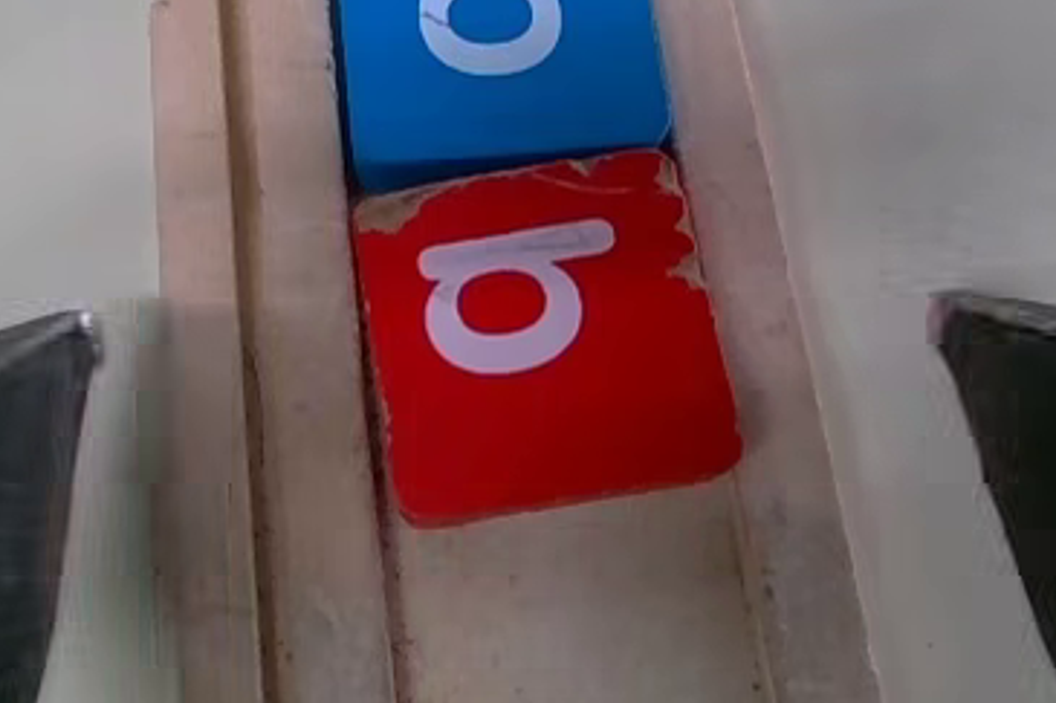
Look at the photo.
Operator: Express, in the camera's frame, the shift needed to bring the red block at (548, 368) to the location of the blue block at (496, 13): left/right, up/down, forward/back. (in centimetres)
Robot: left 0.3, up 3.3 and forward 1.2
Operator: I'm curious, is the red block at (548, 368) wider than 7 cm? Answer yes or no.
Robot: No
